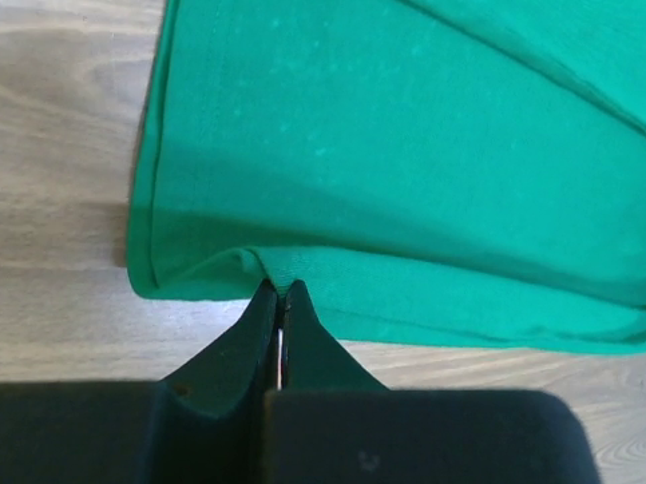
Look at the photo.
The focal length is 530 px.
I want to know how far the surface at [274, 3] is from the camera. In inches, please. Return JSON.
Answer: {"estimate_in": 7.4}
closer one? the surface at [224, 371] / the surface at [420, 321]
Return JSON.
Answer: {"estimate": "surface at [224, 371]"}
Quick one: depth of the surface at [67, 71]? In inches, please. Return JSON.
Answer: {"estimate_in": 6.2}
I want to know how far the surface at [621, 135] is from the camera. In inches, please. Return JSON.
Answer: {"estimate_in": 13.0}
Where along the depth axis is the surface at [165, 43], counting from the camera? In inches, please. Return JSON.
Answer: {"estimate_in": 6.7}
